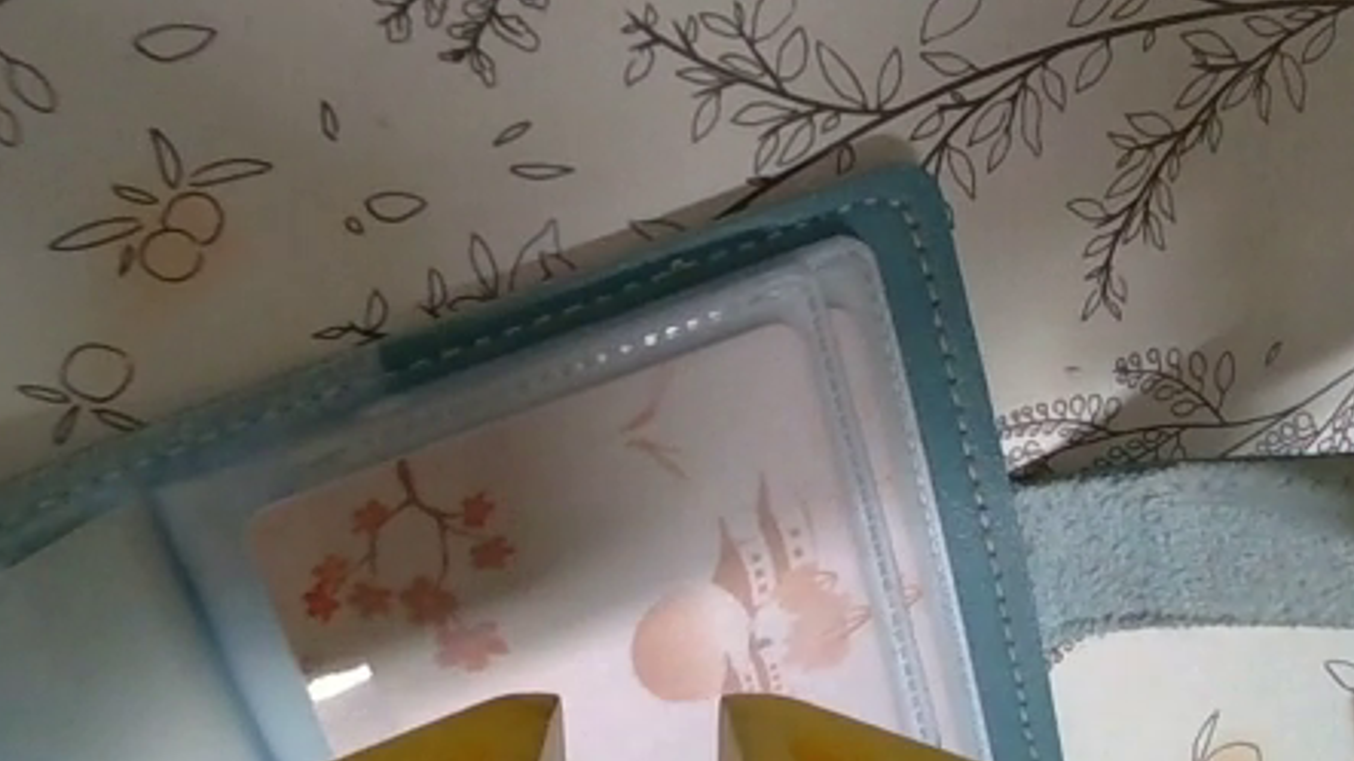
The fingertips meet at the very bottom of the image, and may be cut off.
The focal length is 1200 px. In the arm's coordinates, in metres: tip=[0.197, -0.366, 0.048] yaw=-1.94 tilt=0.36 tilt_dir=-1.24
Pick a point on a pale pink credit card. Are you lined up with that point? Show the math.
Pale pink credit card: pixel (643, 600)
Spot straight below the gripper: (580, 623)
Offset right in the picture ≈ 0.006 m
Offset up in the picture ≈ 0.001 m
Picture right, in the arm's axes = (cos(yaw), sin(yaw)) = (cos(-1.94), sin(-1.94)) = (-0.361, -0.933)
Picture up, in the arm's axes = (-sin(yaw), cos(yaw)) = (0.933, -0.361)
Move = offset right * picture right + offset up * picture up = 0.006 * (-0.361, -0.933) + 0.001 * (0.933, -0.361) = (-0.001, -0.006) m
New position = tip + move = (0.197, -0.366) + (-0.001, -0.006) = (0.196, -0.372) m
Length of the move = sqrt((-0.001)^2 + (-0.006)^2) = 0.006 m
Lined up (within 0.02 m)? 0.006 < 0.02, so yes
